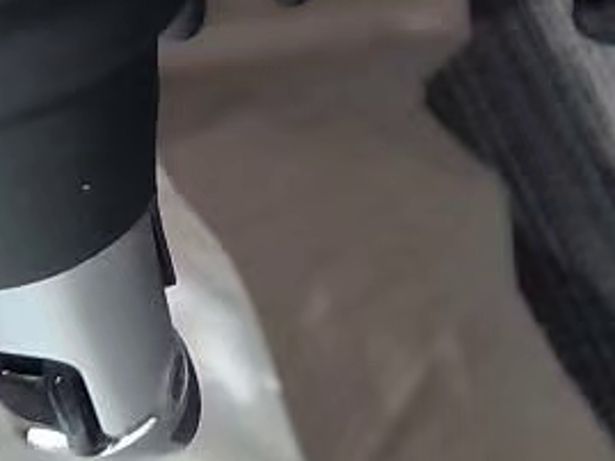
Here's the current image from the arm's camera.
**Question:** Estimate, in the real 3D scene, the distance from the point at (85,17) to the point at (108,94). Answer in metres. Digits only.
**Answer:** 0.009

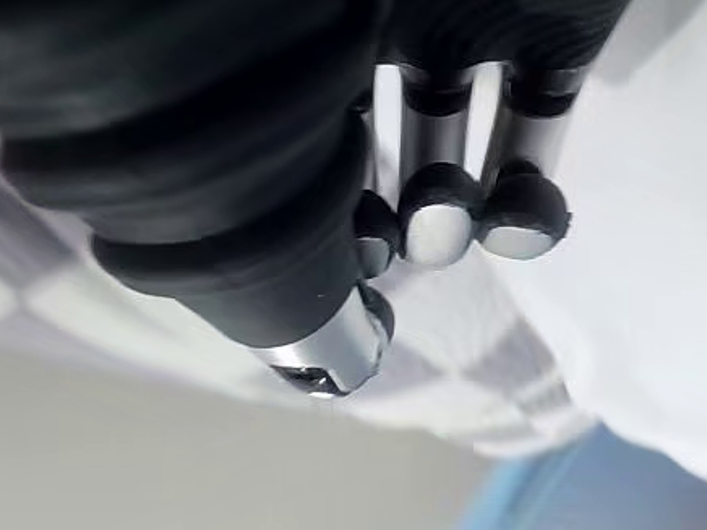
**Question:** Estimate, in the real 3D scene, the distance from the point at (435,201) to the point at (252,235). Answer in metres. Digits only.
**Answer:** 0.055

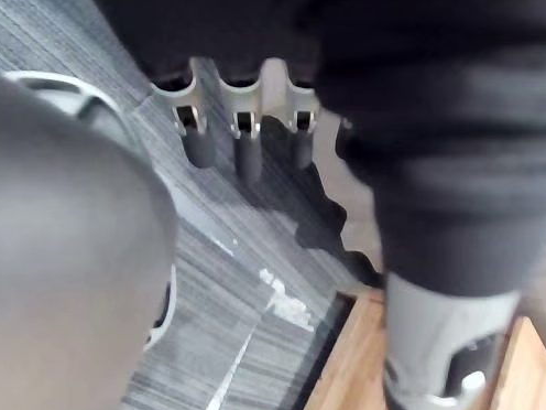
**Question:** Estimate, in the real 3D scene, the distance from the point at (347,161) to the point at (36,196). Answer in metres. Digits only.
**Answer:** 0.087

